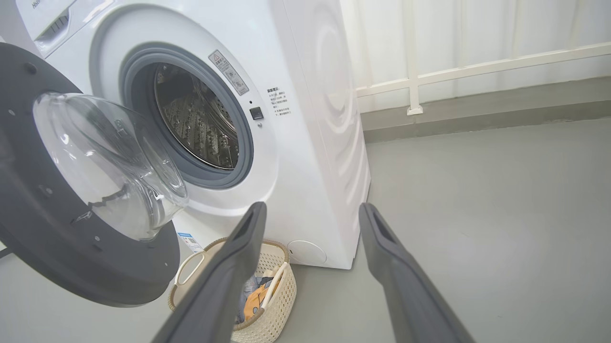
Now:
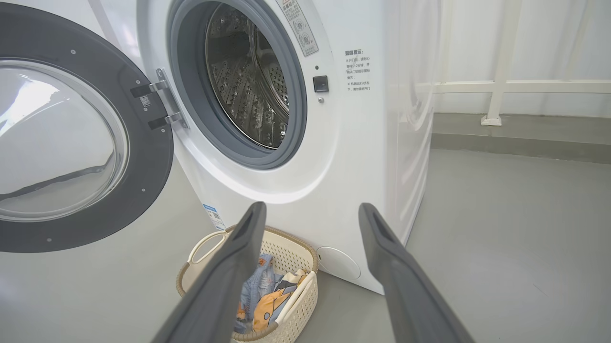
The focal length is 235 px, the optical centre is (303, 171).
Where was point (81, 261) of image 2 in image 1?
[64, 318]
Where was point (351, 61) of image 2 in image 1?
[273, 95]
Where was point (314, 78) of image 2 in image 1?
[250, 109]
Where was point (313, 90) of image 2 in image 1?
[252, 118]
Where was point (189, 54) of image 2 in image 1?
[142, 102]
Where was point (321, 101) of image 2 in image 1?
[259, 125]
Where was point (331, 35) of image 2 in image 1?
[254, 79]
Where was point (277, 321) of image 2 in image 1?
[262, 307]
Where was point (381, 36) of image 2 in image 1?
[288, 77]
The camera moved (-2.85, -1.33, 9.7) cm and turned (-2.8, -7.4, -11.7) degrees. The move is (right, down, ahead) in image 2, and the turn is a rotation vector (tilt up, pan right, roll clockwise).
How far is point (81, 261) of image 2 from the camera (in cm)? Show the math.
In image 1: (64, 318)
Lens distortion: too large to triangulate
Estimated depth ≈ 77.4 cm
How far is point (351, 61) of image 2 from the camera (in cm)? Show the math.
In image 1: (273, 95)
Lens distortion: small
With the camera's turn undone = (273, 95) rotated by (2.8, 7.4, 11.7) degrees = (320, 81)
Parallax in x = 320 - 351 = -31 px
Pixels from centre = 320 - 303 = 17 px
Depth = (focal length · move right - pixels from centre · move ahead) / parallax = (235 · (-2.85) - 17 · 9.7) / (-31) = (-669.75 - 164.9) / (-31) = -834.65 / (-31) = 26.9 cm
